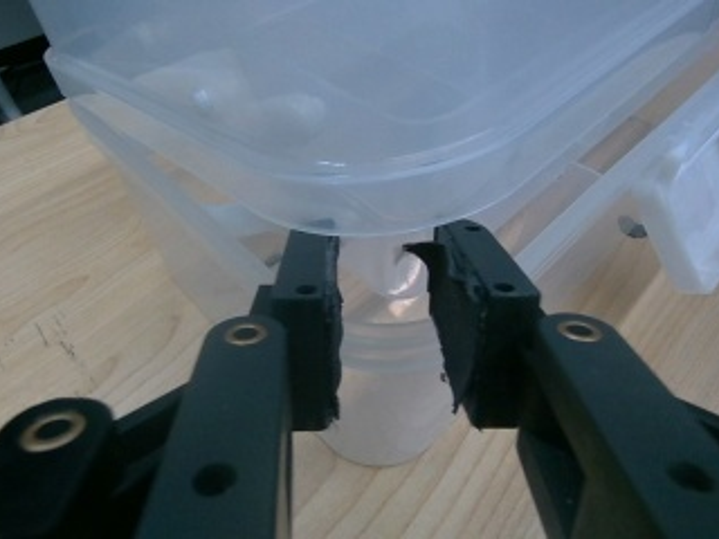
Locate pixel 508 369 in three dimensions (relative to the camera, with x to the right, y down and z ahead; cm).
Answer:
(2.5, 1.7, 8.3)

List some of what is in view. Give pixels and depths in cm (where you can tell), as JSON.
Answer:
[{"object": "latch", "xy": [706, 207], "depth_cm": 19.7}, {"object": "box", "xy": [383, 111]}]

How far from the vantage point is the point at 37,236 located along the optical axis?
27.9 centimetres

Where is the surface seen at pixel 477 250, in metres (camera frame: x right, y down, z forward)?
(0.023, -0.004, 0.095)

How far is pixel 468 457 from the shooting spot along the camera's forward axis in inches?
7.72

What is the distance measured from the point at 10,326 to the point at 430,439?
21.1 cm

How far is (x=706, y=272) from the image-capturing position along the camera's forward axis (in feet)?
0.603

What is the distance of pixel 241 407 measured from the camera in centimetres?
6.2

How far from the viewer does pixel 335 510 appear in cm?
18.4

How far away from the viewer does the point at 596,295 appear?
24.7 cm

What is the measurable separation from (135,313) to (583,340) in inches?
8.80

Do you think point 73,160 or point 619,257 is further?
point 73,160

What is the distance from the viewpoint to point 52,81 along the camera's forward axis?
5.361 ft

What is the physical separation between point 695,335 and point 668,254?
3.02 inches

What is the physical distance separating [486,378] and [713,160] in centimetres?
17.8

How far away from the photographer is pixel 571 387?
65mm

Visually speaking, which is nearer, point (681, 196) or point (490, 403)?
point (490, 403)

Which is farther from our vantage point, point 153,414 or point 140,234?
point 140,234
